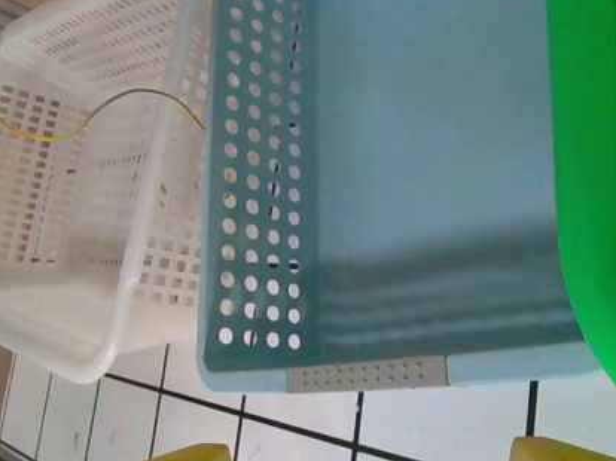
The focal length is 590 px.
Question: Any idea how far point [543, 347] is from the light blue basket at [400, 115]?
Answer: 19.8 centimeters or so.

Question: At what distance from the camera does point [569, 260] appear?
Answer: 16.4 centimeters from the camera.

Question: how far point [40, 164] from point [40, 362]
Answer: Close to 29.4 centimeters.

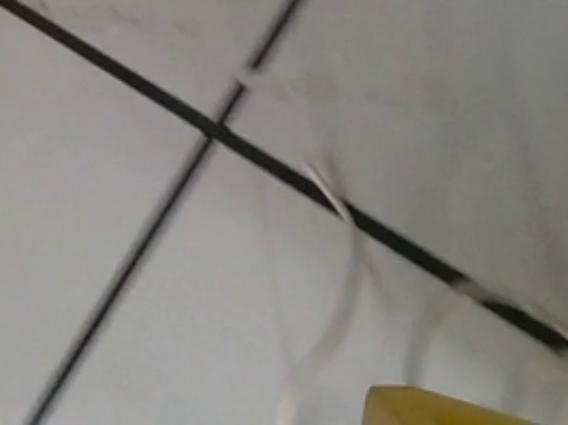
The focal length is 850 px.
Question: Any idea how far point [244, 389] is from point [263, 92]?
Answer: 6.8 centimeters or so.

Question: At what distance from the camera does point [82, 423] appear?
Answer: 20.2 centimeters from the camera.

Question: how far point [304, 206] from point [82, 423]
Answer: Close to 7.4 centimeters.

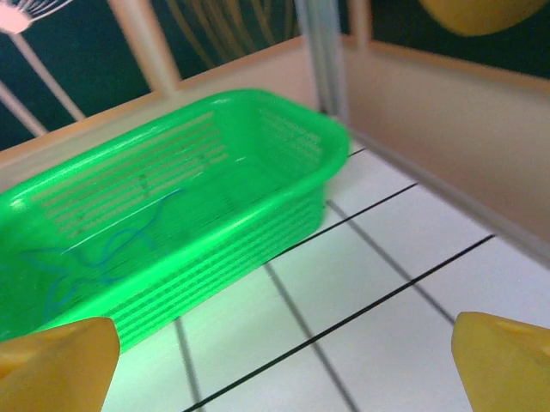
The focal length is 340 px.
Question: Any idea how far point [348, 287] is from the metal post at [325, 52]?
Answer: 40.0 centimeters or so.

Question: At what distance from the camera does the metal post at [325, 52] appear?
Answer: 54.1 centimeters from the camera.

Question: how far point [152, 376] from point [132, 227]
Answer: Close to 20.7 centimeters.

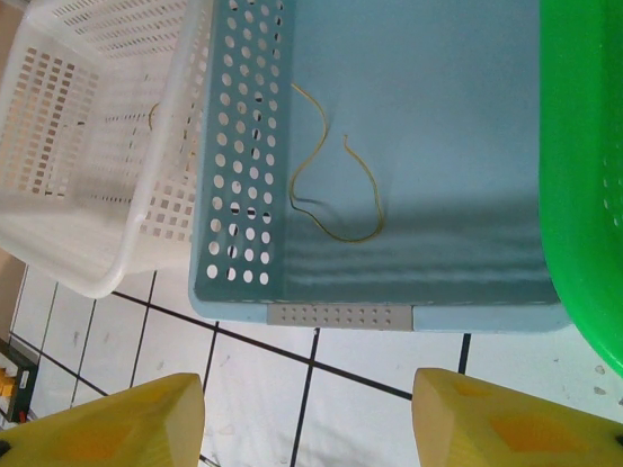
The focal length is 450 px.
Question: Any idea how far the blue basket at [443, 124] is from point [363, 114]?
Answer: 6.1 centimeters or so.

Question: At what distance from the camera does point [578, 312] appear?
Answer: 14.2 centimeters from the camera.

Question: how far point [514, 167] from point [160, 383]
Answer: Close to 22.7 centimeters.

